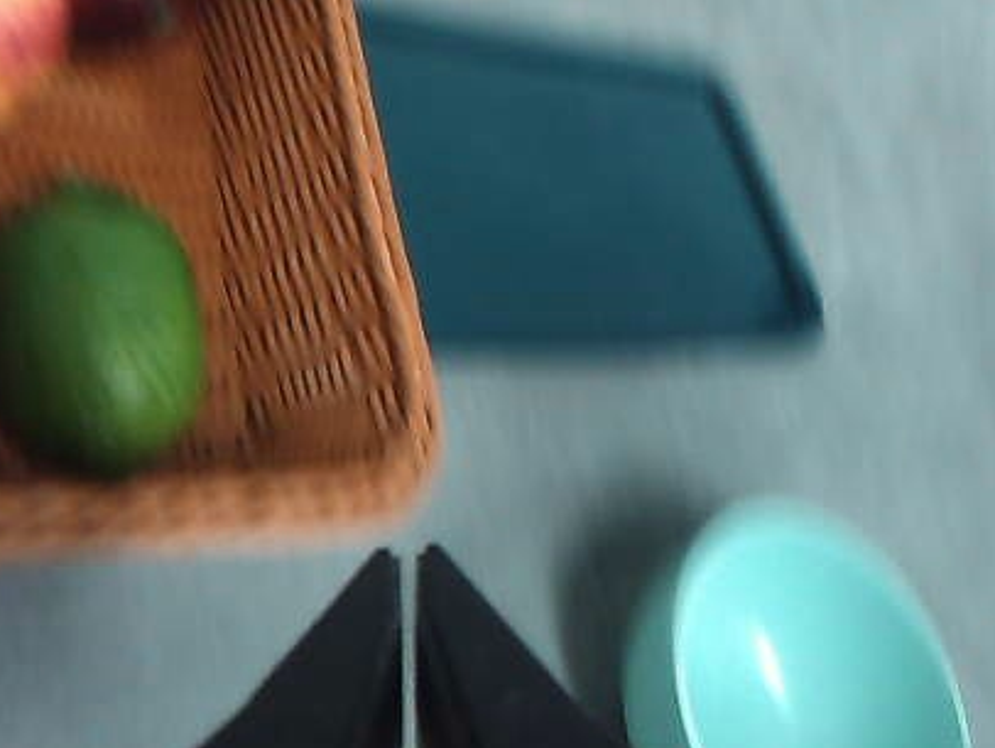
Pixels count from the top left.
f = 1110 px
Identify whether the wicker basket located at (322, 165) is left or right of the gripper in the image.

left

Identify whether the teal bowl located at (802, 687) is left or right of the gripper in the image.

right

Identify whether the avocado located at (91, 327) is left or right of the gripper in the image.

left

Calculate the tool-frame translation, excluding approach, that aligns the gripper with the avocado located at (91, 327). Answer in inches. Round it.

3 inches left and 1 inch down

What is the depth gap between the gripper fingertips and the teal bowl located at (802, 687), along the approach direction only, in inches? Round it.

9 inches

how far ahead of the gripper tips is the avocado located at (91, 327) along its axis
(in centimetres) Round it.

15 centimetres

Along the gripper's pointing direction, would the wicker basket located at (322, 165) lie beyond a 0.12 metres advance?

yep

